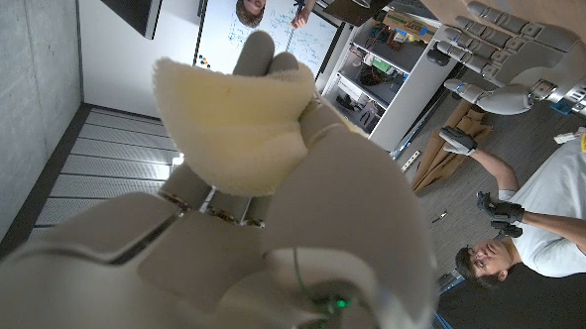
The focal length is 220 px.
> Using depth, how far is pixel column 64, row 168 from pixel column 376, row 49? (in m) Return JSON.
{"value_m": 2.721}
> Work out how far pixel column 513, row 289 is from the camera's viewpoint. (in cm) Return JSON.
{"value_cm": 139.6}
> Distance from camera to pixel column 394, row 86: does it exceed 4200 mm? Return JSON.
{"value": false}
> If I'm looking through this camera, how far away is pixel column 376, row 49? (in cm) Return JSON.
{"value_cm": 226.0}
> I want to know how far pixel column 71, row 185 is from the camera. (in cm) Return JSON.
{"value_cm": 141.9}
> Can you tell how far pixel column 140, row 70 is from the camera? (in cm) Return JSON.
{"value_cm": 205.0}
